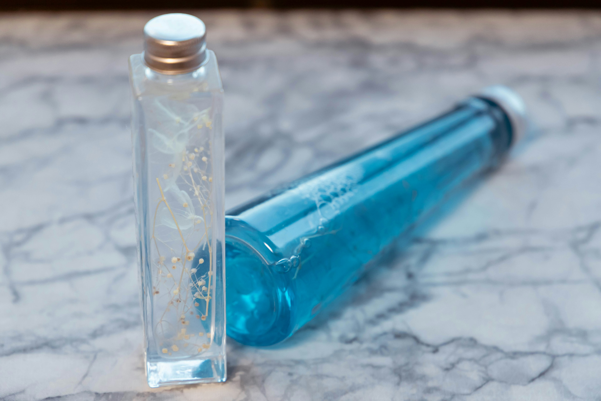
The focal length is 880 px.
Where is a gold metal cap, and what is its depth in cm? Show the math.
Position in the image: (175, 43)
Edges: (144, 51), (205, 35)
Apparent span = √((205 − 144)² + (51 − 35)²) = 63 px
Physical span ≈ 2.6 cm
Distance = focal length × physical span ÷ apparent span = 880 × 2.6 ÷ 63 = 36.3 cm
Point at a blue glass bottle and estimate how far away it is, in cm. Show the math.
Position in the image: (353, 216)
Edges: (228, 305), (518, 98)
Apparent span = √((518 − 228)² + (305 − 98)²) = 356 px
Physical span ≈ 19.2 cm
Distance = focal length × physical span ÷ apparent span = 880 × 19.2 ÷ 356 = 47.5 cm
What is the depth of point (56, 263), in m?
0.502
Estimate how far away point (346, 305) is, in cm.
48.9
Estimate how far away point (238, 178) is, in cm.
58.8
